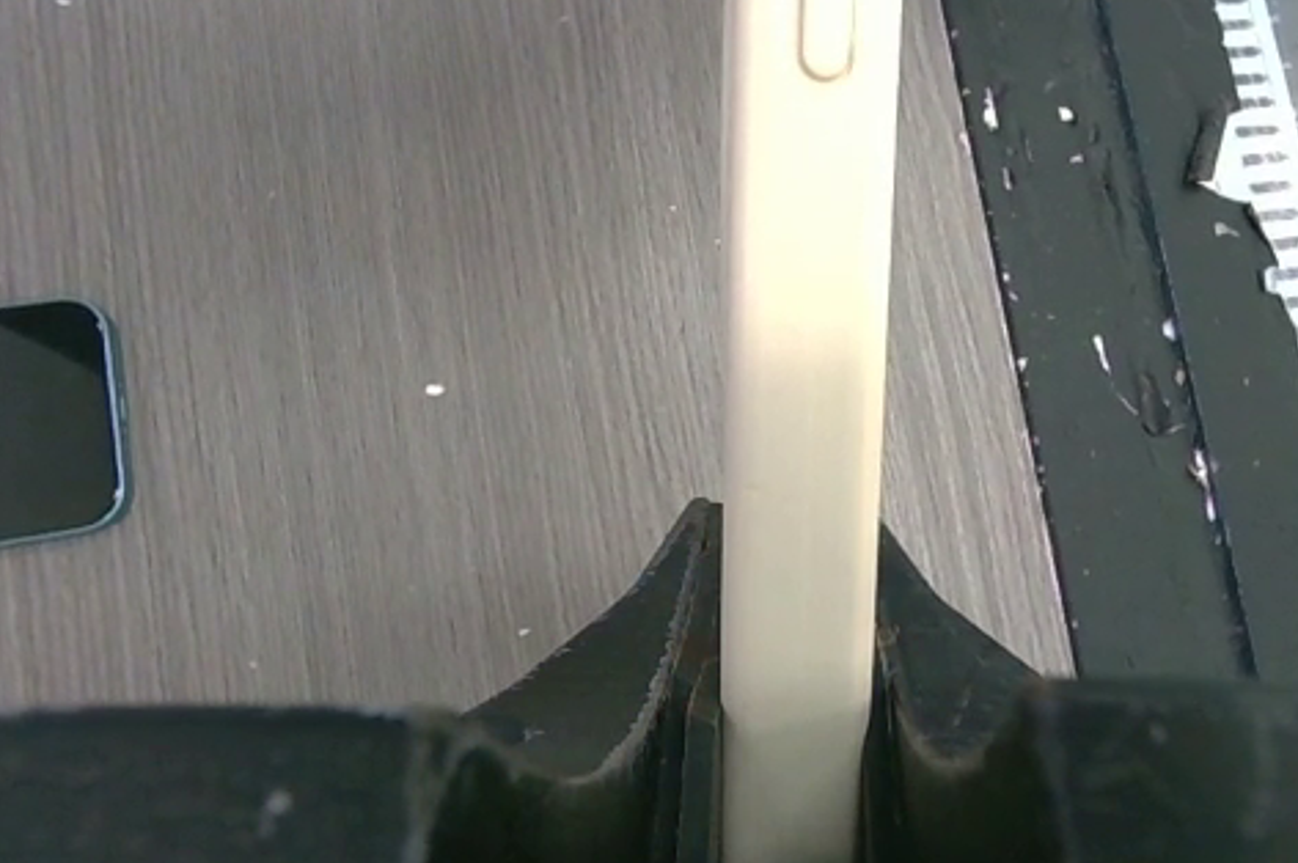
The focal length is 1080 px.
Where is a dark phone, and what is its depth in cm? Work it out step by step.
Pixel: (23, 377)
Edges: (18, 305), (28, 541)
Span in pixels = √((28 − 18)² + (541 − 305)²) = 236 px
Real span ≈ 7.0 cm
Distance from the camera = focal length × real span / span in pixels = 1080 × 7.0 / 236 = 32.0 cm
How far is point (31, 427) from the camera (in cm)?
31.3
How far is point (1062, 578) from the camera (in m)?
0.36
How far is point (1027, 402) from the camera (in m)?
0.37
